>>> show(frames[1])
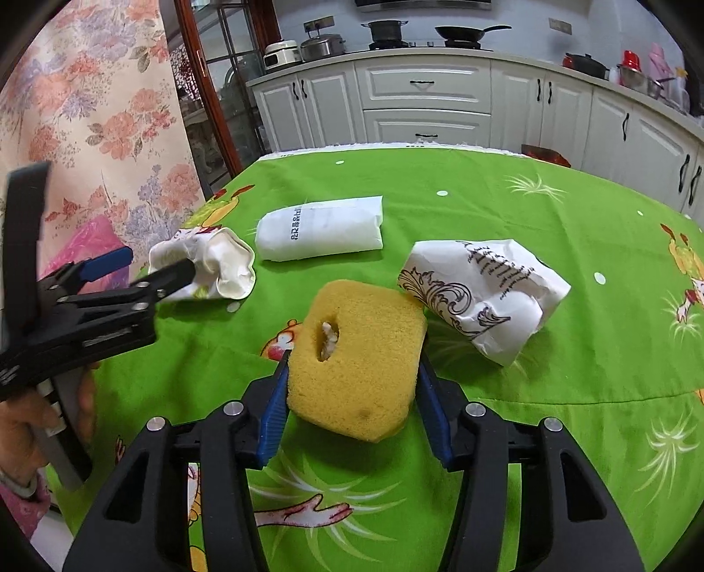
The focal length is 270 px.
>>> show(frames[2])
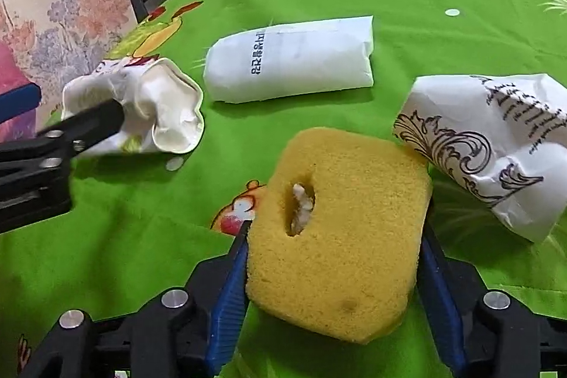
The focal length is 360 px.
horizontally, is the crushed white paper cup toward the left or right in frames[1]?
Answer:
right
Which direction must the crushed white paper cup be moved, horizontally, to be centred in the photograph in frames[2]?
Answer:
left
